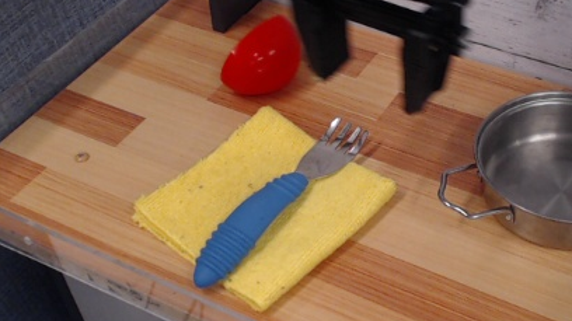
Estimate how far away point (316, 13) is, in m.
0.417
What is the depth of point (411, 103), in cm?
41.5
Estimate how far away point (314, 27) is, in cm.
42.0
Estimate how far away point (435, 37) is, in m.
0.383
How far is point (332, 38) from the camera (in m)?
0.440
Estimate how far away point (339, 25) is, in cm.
44.1
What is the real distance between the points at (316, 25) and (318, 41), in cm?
1.0
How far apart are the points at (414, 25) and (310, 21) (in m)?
0.056
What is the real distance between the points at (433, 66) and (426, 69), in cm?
0.4
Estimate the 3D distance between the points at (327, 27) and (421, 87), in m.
0.063
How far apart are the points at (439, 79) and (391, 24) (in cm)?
4.2
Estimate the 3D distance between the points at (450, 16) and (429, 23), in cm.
1.0
